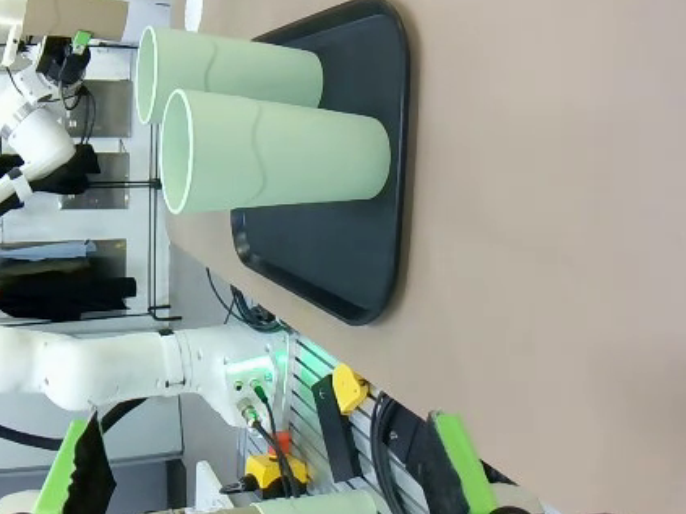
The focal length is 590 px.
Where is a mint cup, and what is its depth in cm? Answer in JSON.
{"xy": [175, 57], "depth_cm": 45.2}
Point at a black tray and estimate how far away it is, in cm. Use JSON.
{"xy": [331, 252], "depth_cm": 52.2}
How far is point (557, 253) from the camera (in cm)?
29.4
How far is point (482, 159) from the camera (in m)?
0.344
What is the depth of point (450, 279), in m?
0.380
